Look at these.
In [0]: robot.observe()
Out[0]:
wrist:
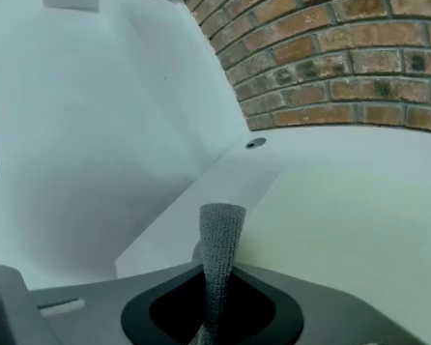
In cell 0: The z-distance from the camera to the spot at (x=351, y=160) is 21 cm.
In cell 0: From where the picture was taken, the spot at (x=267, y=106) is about 44 cm away.
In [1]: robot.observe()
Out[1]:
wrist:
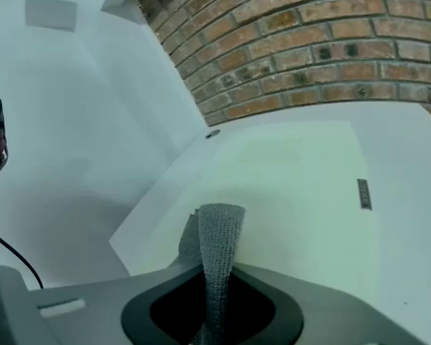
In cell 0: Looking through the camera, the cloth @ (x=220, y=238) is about 8 cm away.
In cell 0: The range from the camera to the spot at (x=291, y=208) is 20 cm.
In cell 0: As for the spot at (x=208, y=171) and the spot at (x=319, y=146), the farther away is the spot at (x=208, y=171).
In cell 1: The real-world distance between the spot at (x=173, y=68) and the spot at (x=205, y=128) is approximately 30 cm.
